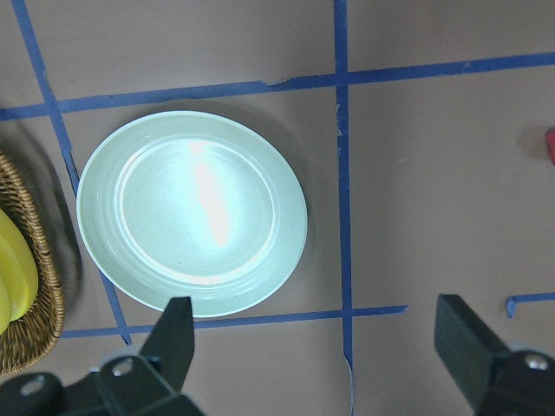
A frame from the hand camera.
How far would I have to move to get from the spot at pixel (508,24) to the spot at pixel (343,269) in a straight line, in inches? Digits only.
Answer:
9.8
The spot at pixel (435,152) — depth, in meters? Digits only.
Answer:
0.351
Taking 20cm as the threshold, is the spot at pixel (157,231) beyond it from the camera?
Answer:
Yep.
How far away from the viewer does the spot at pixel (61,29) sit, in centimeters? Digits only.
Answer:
30.8
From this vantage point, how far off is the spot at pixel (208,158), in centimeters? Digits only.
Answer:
34.4
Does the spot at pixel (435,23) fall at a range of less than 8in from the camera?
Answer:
Nope.
